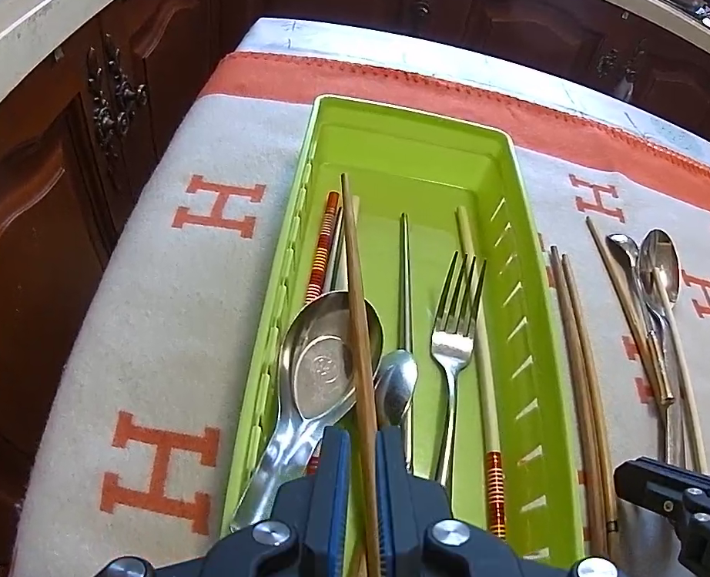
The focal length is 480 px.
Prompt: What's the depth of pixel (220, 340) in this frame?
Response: I'd estimate 21.1 cm.

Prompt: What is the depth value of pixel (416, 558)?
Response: 7.4 cm, roughly.

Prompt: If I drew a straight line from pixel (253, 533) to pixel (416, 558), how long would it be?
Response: About 3.0 cm.

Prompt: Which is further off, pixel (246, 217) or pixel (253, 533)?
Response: Looks like pixel (246, 217).

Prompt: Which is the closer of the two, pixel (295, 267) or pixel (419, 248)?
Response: Pretty sure it's pixel (295, 267).

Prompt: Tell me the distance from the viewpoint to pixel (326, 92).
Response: About 35.8 cm from the camera.

